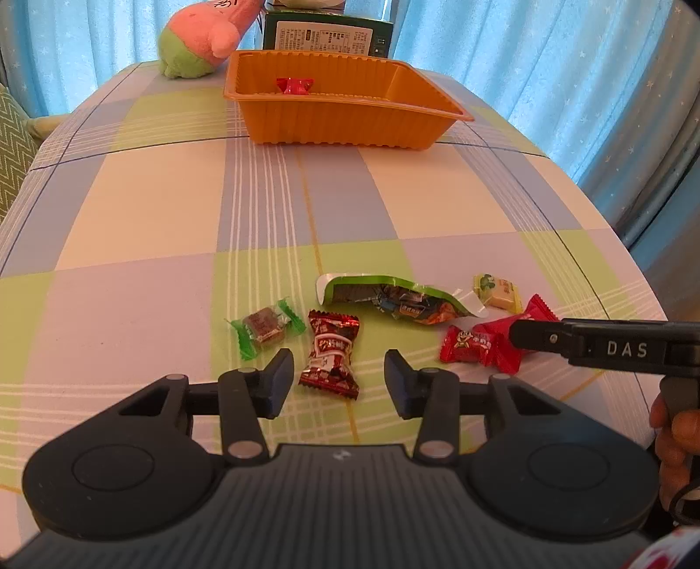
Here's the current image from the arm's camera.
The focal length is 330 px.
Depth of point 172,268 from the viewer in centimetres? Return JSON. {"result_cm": 21.4}
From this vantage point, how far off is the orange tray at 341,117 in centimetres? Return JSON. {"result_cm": 30.0}
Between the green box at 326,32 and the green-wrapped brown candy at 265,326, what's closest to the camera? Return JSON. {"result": "green-wrapped brown candy"}
